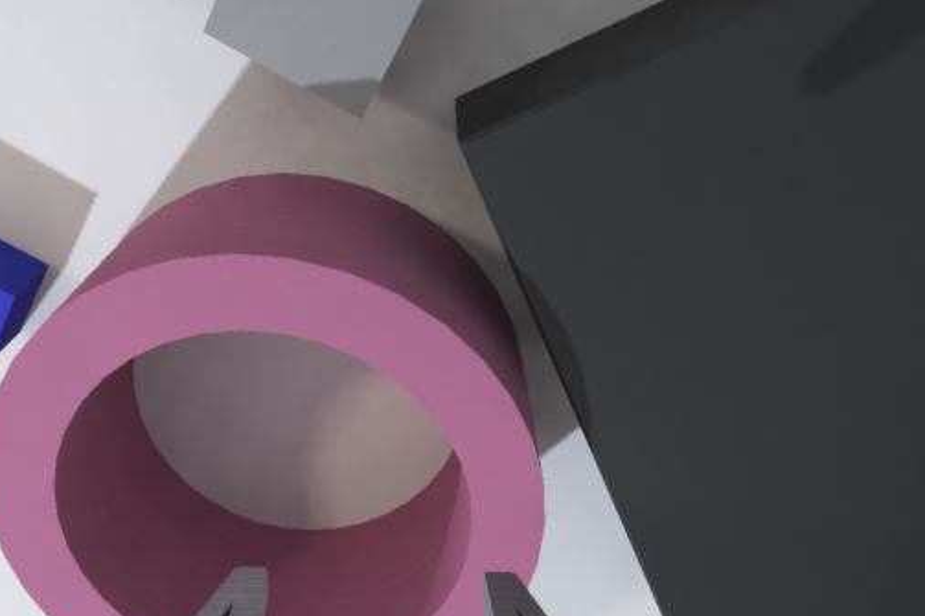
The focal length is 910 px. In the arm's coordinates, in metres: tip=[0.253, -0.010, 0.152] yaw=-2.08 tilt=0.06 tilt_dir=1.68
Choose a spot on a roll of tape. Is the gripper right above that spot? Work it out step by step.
Roll of tape: pixel (173, 543)
Spot straight below the gripper: (403, 295)
Error right in the picture ~ -0.050 m
Error up in the picture ~ -0.053 m
Picture right, in the arm's axes = (cos(yaw), sin(yaw)) = (cos(-2.08), sin(-2.08)) = (-0.487, -0.873)
Picture up, in the arm's axes = (-sin(yaw), cos(yaw)) = (0.873, -0.487)
Move = error right * picture right + error up * picture up = -0.050 * (-0.487, -0.873) + (-0.053) * (0.873, -0.487) = (-0.022, 0.069) m
Goal = tip + move = (0.253, -0.010) + (-0.022, 0.069) = (0.231, 0.059) m
Length of the move = sqrt((-0.022)**2 + 0.069**2) = 0.072 m
Lined up (within 0.02 m)? 0.072 >= 0.02, so no
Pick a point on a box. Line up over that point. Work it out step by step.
Box: pixel (769, 298)
Spot straight below the gripper: (403, 295)
Error right in the picture ~ 0.061 m
Error up in the picture ~ 0.018 m
Picture right, in the arm's axes = (cos(yaw), sin(yaw)) = (cos(-2.08), sin(-2.08)) = (-0.487, -0.873)
Picture up, in the arm's axes = (-sin(yaw), cos(yaw)) = (0.873, -0.487)
Move = error right * picture right + error up * picture up = 0.061 * (-0.487, -0.873) + 0.018 * (0.873, -0.487) = (-0.014, -0.062) m
Goal = tip + move = (0.253, -0.010) + (-0.014, -0.062) = (0.239, -0.072) m
Length of the move = sqrt((-0.014)**2 + (-0.062)**2) = 0.064 m
Already lined up (within 0.02 m)? 0.064 >= 0.02, so no
